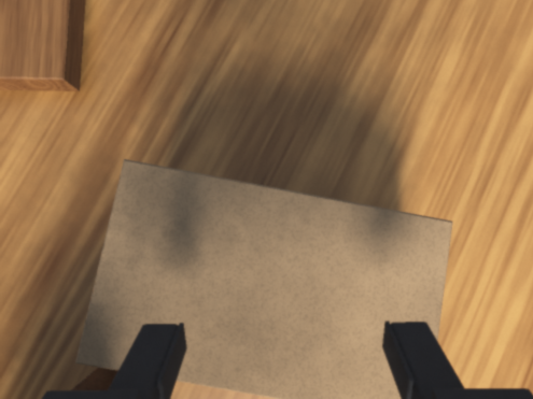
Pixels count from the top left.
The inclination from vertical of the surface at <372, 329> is 90 degrees.
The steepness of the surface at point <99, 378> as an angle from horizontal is 90 degrees.
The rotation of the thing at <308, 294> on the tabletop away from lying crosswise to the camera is 11 degrees.
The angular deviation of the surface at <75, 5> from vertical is 0 degrees.
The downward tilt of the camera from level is 85 degrees.
